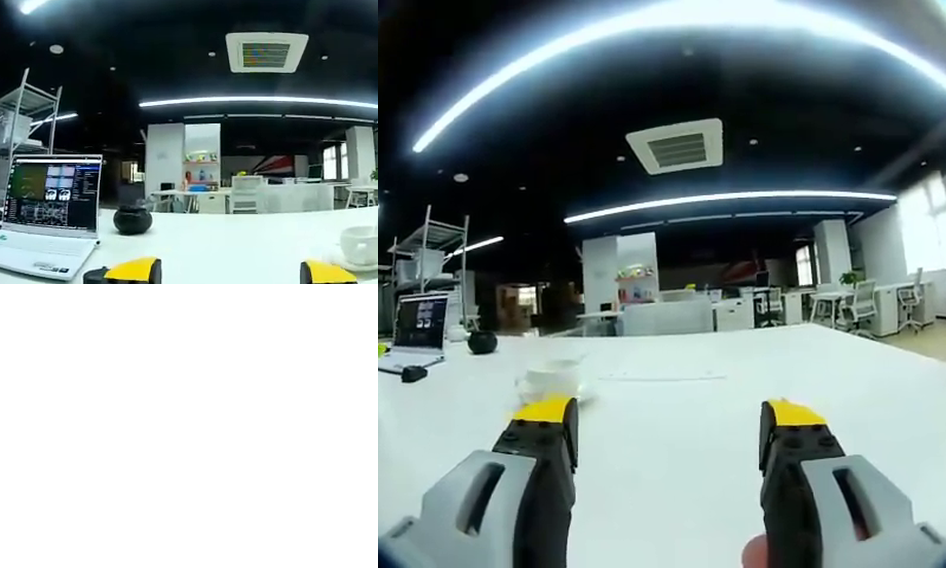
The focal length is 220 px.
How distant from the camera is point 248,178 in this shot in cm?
304.5

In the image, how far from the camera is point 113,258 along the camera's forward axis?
426 millimetres

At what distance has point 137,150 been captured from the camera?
5.65m

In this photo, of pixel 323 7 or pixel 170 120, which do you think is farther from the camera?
pixel 170 120

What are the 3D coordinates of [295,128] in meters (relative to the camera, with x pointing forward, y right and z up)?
(5.227, 2.770, 0.410)

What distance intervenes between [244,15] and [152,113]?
3.56 metres

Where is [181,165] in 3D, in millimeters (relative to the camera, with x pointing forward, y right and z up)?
(5465, -197, -605)

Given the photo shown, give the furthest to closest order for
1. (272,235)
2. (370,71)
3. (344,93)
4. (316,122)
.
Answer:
(316,122) → (344,93) → (370,71) → (272,235)

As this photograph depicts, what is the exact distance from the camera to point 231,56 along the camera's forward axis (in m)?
2.57

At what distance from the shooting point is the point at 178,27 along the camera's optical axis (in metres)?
2.26

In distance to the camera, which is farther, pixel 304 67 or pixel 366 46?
pixel 304 67

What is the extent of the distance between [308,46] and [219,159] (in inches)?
103.70

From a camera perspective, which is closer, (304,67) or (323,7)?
(323,7)

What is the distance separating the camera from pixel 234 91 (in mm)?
3839

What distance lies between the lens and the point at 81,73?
3.17m

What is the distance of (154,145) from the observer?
18.901ft

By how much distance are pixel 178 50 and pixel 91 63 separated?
53.19 inches

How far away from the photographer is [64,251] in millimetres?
383

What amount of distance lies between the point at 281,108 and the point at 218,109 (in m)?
1.47

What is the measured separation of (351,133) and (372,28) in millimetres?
4362

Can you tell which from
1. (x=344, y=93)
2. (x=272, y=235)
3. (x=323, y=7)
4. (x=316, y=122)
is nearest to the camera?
(x=272, y=235)

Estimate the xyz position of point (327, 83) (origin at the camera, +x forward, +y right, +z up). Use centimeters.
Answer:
(306.0, 231.0, 108.3)

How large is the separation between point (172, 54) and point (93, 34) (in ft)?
3.65
